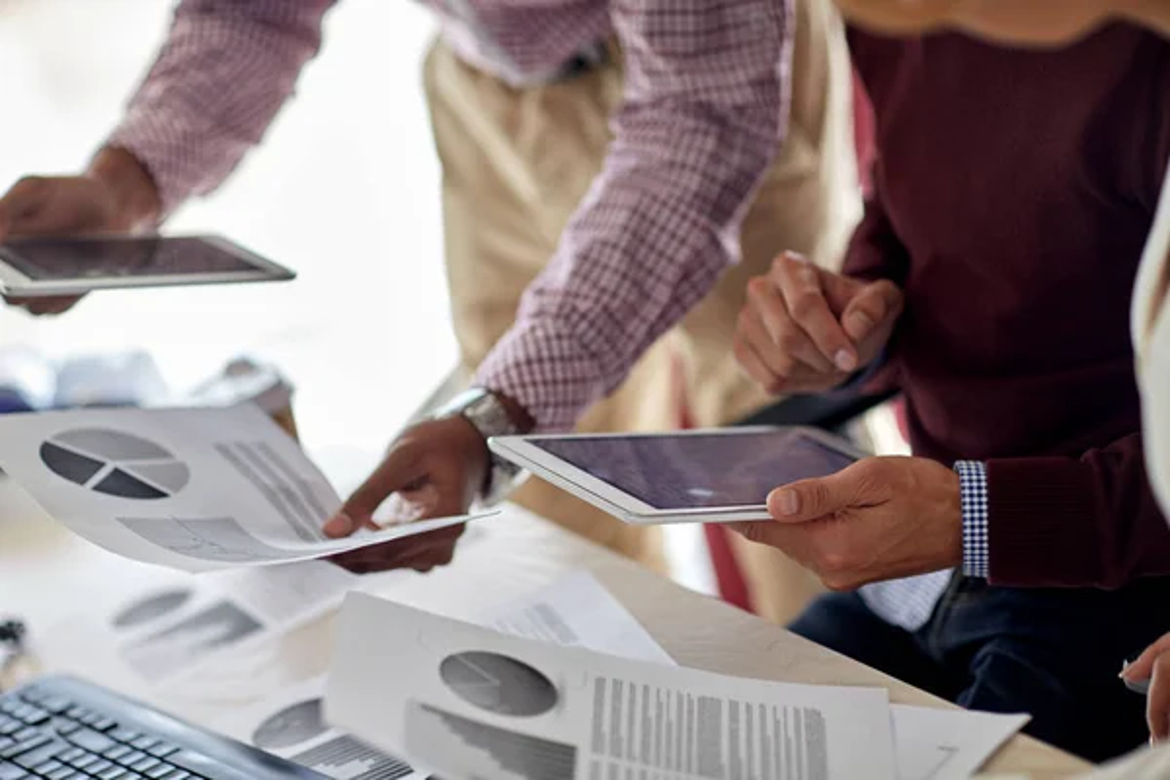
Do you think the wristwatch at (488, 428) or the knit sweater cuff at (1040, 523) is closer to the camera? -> knit sweater cuff
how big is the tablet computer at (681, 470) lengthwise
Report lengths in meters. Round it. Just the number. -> 0.2
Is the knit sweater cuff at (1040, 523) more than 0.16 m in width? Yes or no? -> no
